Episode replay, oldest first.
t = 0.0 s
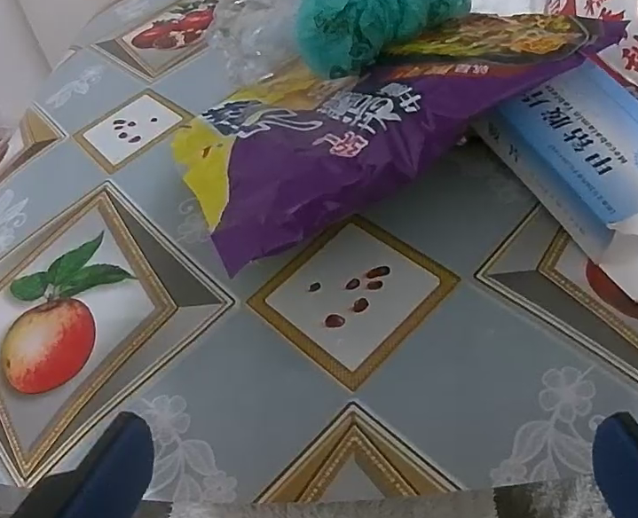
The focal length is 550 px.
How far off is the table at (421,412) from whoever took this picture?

19.6 centimetres

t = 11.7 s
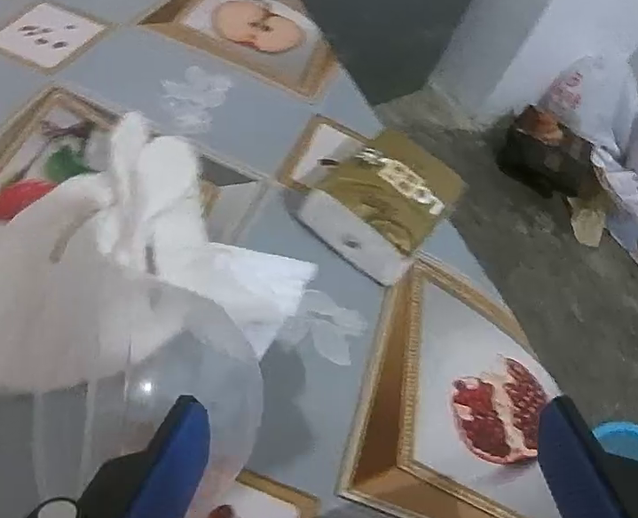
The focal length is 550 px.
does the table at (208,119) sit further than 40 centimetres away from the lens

no

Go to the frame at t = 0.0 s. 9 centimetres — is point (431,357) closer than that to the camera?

no

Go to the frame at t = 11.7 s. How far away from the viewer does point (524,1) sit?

112.8 centimetres

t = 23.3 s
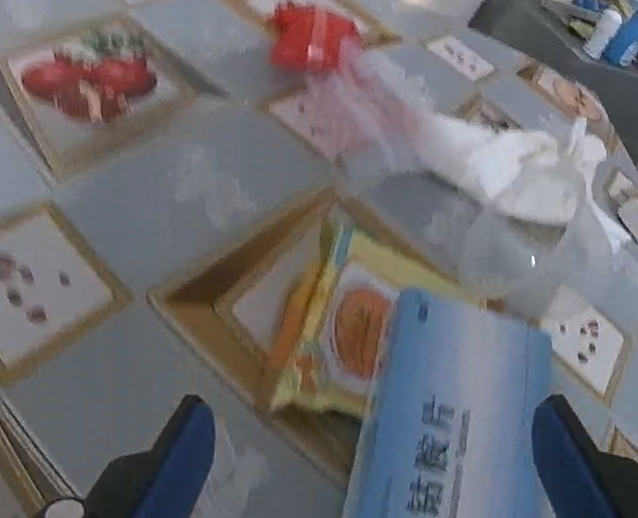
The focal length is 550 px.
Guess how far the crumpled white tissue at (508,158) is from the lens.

34.6 centimetres

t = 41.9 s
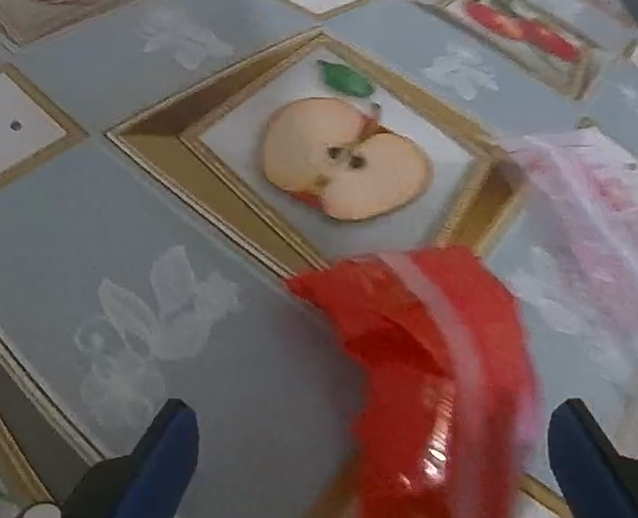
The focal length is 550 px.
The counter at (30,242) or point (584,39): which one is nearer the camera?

the counter at (30,242)

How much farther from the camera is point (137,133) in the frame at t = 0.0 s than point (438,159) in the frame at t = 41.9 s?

12.9 centimetres

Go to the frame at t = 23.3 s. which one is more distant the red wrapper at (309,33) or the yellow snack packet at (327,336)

the red wrapper

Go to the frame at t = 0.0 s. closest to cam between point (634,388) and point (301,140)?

point (634,388)

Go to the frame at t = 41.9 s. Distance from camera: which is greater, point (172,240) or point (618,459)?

point (172,240)

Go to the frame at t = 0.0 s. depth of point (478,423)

18.8 centimetres

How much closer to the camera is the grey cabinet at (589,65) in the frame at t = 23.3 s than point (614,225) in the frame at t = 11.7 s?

31.5 centimetres

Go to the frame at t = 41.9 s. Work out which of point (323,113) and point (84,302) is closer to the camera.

point (84,302)

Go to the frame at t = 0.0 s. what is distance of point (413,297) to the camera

22.9 centimetres

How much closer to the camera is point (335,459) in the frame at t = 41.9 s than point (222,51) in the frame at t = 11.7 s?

19.5 centimetres

